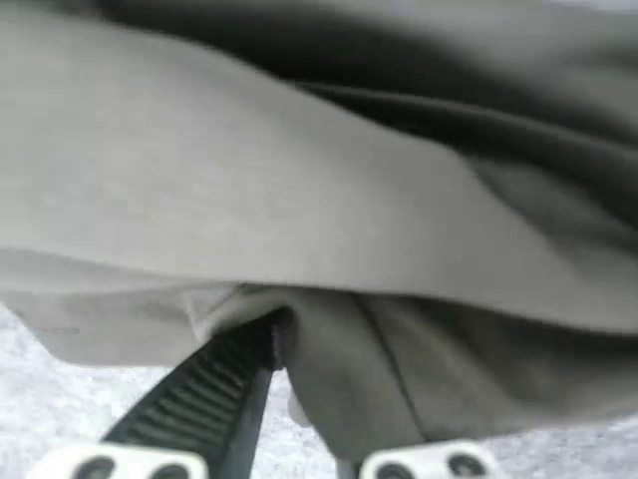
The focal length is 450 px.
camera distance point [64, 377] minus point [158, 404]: 7.1 centimeters
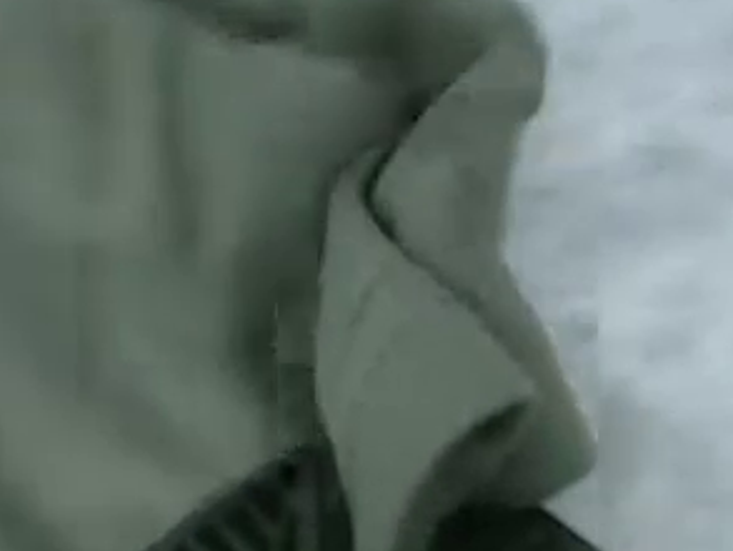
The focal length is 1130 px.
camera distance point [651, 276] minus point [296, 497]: 2.3 centimeters
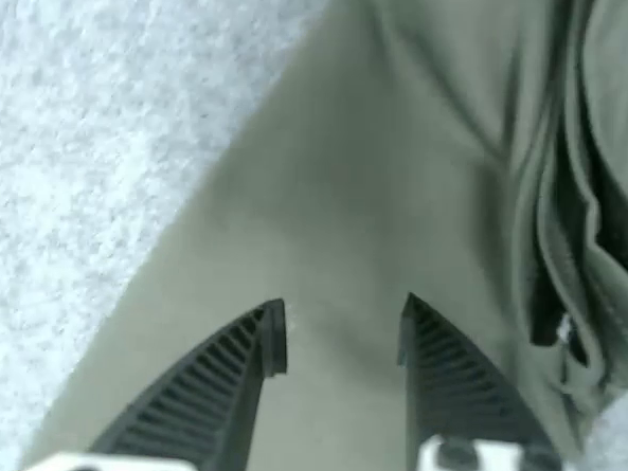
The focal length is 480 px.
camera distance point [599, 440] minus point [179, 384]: 6.5 centimeters
